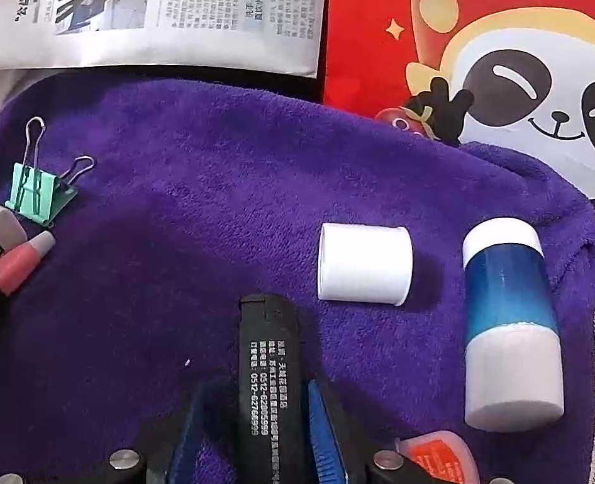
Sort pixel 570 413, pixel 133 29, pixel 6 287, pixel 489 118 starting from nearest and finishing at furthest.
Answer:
pixel 570 413, pixel 6 287, pixel 489 118, pixel 133 29

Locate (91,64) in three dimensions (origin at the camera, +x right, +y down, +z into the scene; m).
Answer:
(-0.114, -0.106, 0.183)

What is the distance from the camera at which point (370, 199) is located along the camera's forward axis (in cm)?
17.6

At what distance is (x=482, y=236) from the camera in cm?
13.9

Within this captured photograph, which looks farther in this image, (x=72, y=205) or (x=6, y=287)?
(x=72, y=205)

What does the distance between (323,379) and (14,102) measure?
253 millimetres

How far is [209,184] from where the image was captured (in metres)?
0.18

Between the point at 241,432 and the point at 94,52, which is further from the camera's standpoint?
the point at 94,52

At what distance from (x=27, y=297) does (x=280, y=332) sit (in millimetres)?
114

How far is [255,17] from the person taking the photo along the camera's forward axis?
0.560 feet

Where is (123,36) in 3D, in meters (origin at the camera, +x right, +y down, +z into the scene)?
(-0.091, -0.117, 0.177)

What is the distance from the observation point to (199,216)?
0.17 meters

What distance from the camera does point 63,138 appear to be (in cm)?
20.5

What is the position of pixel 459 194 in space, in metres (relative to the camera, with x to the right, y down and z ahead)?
(0.073, -0.023, 0.162)

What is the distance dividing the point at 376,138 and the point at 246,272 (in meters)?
0.08

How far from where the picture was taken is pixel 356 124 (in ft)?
0.57

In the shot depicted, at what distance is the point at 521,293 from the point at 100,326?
0.16 meters

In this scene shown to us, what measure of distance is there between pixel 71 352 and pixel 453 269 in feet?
0.53

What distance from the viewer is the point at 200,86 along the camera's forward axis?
0.625ft

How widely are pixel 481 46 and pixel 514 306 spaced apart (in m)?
0.11

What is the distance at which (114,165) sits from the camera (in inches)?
7.66

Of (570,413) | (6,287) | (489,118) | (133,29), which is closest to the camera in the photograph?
(570,413)

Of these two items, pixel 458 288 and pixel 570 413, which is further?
pixel 458 288
